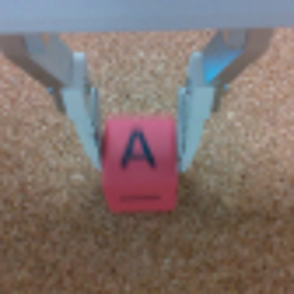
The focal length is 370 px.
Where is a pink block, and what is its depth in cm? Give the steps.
Location: (141, 155)
Edge pixels: (140, 117), (140, 208)
Span in the image = 208 - 117 = 91 px
Actual span ~ 4.5 cm
Depth = focal length * actual span / span in the image = 370 * 4.5 / 91 = 18.3 cm
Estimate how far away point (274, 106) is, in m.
0.231
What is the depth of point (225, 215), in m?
0.194
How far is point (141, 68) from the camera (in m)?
0.253
